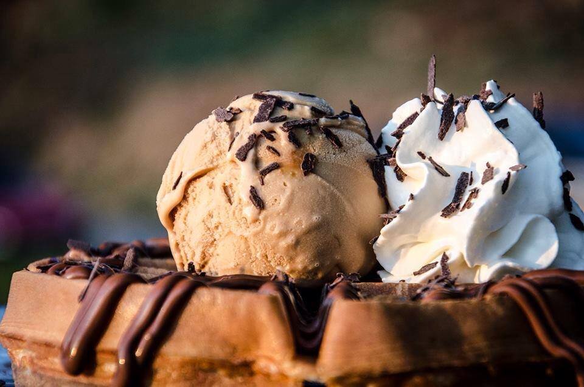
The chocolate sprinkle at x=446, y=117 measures 0.003 meters across.
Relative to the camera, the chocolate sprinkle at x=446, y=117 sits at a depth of 0.255 meters.
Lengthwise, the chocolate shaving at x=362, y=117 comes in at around 0.015 meters.
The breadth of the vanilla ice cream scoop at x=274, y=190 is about 0.052 meters.
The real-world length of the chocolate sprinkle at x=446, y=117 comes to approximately 0.012 meters.
